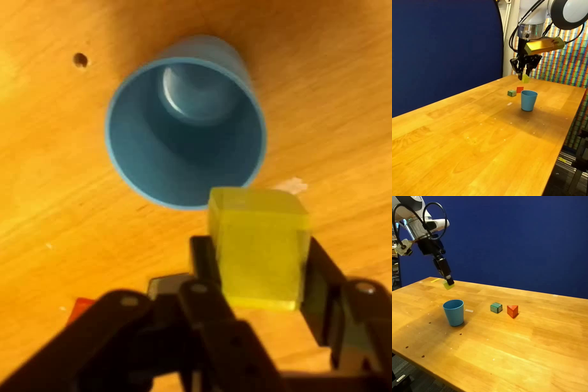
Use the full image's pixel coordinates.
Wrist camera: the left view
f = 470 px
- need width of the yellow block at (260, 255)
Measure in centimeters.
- 3.1 cm
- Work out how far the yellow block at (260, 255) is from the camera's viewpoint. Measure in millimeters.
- 151 mm
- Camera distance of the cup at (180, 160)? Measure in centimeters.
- 27.3 cm
